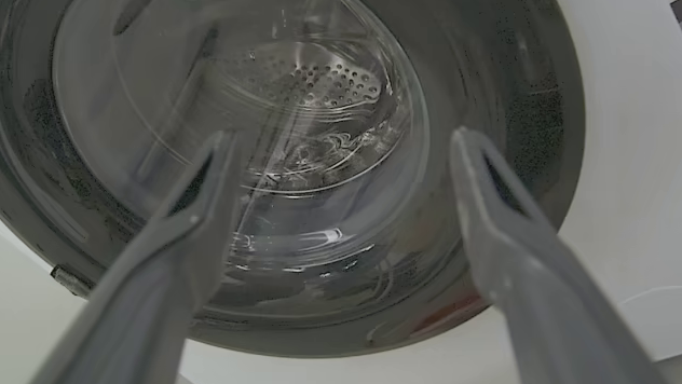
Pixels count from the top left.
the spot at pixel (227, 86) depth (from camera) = 18.4 in
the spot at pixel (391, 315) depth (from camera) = 20.0 in
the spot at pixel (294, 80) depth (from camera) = 17.9 in
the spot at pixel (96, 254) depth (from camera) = 20.2 in
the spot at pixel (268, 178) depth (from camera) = 20.6 in
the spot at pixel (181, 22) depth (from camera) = 16.5 in
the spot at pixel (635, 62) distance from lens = 14.4 in
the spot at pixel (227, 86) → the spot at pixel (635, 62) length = 12.8 in
